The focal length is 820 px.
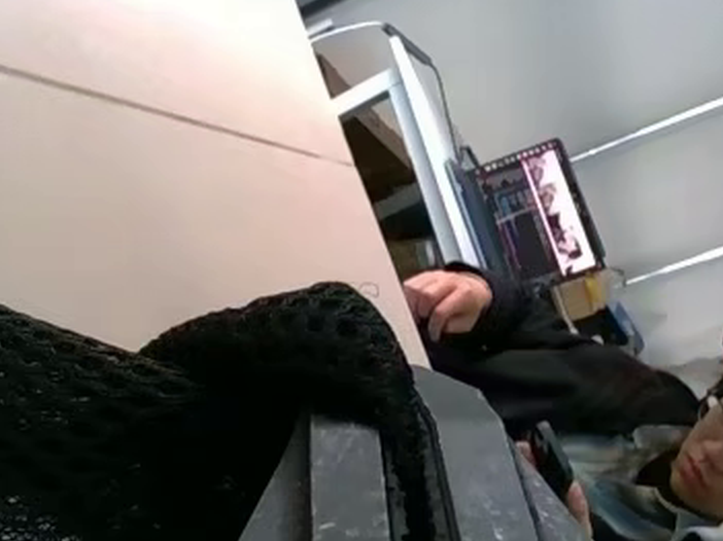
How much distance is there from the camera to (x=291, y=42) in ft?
2.197

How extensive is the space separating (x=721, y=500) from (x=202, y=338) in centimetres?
99.9

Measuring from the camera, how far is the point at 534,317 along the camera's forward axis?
1.209 metres

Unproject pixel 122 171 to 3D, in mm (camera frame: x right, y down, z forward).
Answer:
(-95, -39, 322)

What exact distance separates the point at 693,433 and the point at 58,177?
36.01 inches

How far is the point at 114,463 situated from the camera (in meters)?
0.089

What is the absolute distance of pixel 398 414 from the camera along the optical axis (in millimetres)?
74

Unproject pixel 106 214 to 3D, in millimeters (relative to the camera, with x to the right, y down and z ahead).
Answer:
(-94, -20, 298)

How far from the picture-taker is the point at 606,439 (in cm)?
103.5

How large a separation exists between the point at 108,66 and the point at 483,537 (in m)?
0.324

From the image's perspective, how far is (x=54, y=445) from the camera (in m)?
0.089

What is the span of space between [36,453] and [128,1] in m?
0.345

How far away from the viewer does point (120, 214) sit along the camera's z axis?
0.308m

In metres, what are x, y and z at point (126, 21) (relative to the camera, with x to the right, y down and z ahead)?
(-0.109, -0.116, 0.382)

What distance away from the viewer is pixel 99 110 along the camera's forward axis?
32.3 centimetres

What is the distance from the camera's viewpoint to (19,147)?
26.4cm
